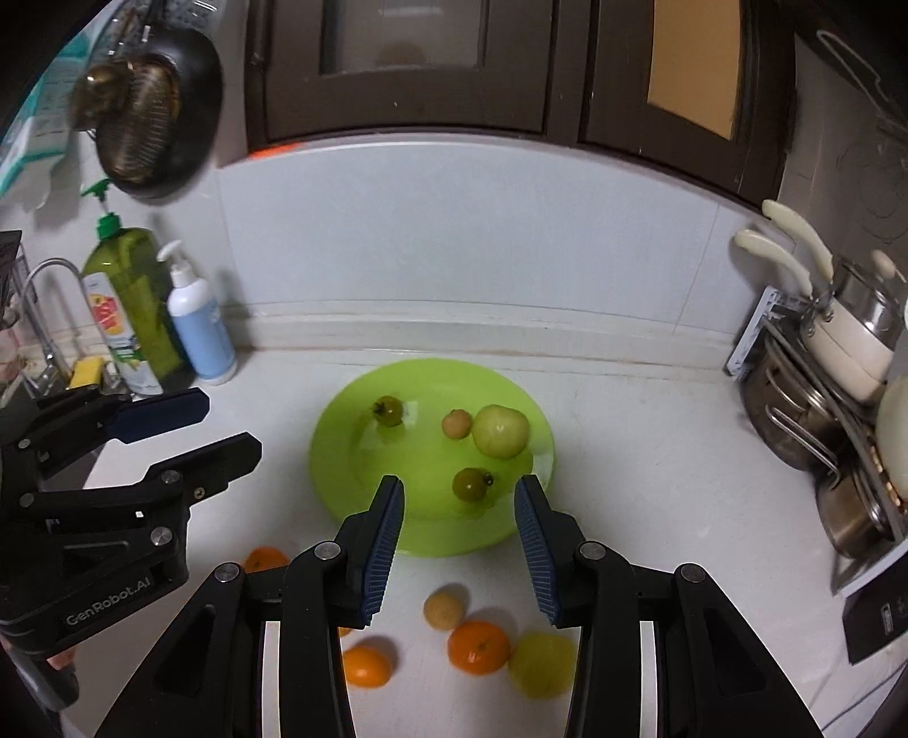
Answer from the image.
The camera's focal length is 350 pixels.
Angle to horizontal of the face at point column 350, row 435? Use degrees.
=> Approximately 23 deg.
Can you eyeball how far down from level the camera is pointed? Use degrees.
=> Approximately 40 deg.
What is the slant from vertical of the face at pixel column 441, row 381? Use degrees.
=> Approximately 68 deg.
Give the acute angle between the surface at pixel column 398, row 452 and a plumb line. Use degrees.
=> Approximately 89 deg.
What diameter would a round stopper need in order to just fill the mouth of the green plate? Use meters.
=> Approximately 0.200 meters.
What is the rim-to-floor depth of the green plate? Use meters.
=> Approximately 0.016 meters.
